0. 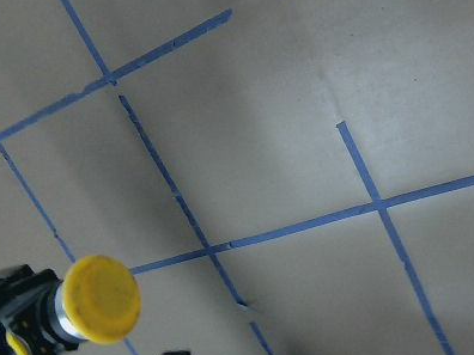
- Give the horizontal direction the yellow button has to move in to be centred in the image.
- right
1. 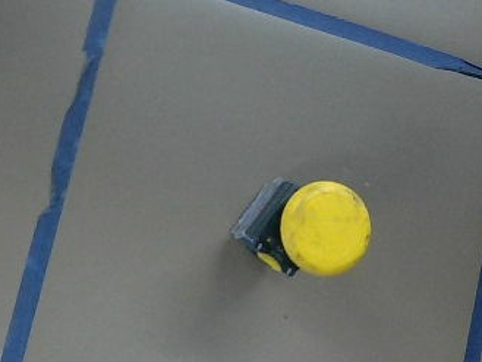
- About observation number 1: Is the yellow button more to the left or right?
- right
